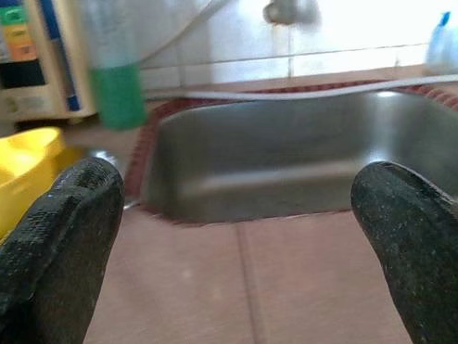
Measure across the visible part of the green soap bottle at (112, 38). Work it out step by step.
Actual span ≈ 5.4 cm
Endpoints: (85, 43), (132, 35)
Apparent span = √((132 - 85)² + (43 - 35)²) = 48 px
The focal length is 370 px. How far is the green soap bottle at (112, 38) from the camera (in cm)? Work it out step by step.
Distance = focal length · actual span / apparent span = 370 · 5.4 / 48 = 41.6 cm
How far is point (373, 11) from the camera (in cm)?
61.9
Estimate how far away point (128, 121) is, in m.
0.470
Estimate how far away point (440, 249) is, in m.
0.068
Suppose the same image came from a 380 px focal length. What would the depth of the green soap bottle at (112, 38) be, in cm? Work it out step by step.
Distance = focal length · actual span / apparent span = 380 · 5.4 / 48 = 42.8 cm
